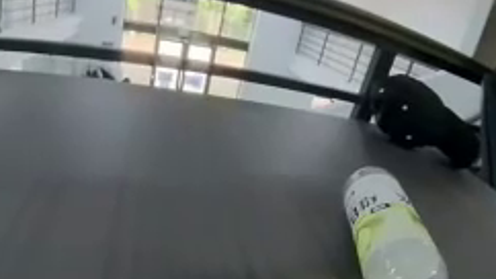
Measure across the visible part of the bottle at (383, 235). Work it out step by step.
Real size ~ 6.1 cm
Endpoints: (354, 247), (421, 221)
Size in pixels = sqrt((421 - 354)**2 + (247 - 221)**2) = 72 px
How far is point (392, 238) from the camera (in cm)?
23.2
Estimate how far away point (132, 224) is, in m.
0.248
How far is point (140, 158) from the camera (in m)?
0.348
